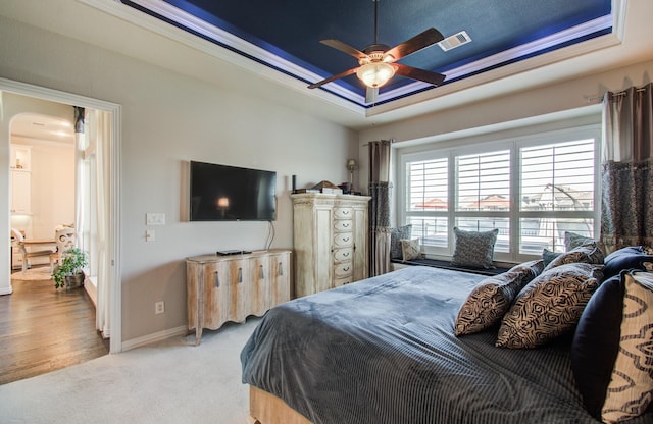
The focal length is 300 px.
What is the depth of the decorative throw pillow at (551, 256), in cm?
318.6
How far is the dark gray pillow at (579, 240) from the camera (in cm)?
324.2
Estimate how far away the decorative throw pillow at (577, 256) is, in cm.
173.5
